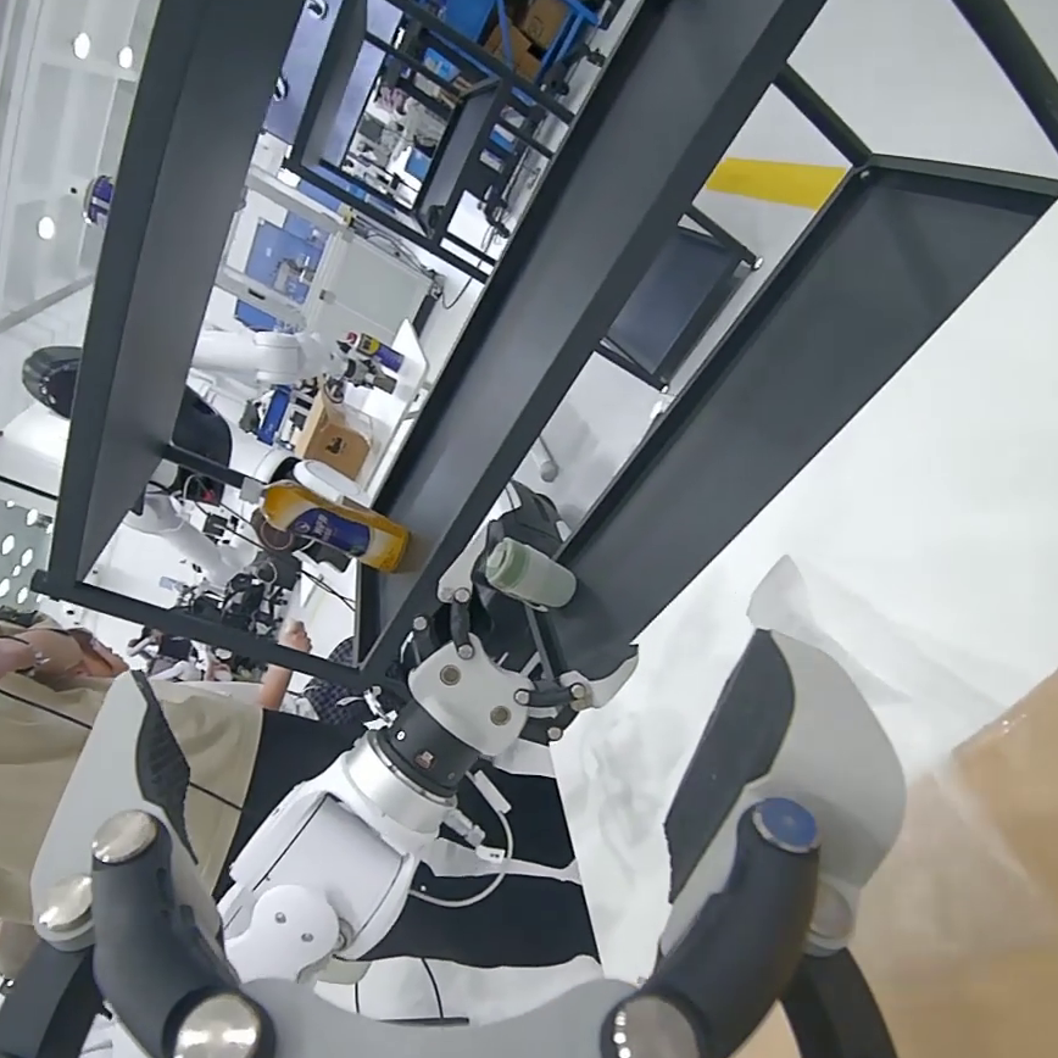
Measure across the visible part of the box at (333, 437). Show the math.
Real size ≈ 20.3 cm
Endpoints: (305, 423), (368, 456)
Apparent size = √((368 − 305)² + (456 − 423)²) = 71 px
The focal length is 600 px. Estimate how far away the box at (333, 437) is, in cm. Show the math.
Distance = focal length × real size / apparent size = 600 × 20.3 / 71 = 171.5 cm
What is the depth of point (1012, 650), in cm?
26.9
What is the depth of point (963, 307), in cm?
33.8
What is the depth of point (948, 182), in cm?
58.0
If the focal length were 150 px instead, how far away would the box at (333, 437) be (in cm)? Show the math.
Distance = focal length × real size / apparent size = 150 × 20.3 / 71 = 42.9 cm
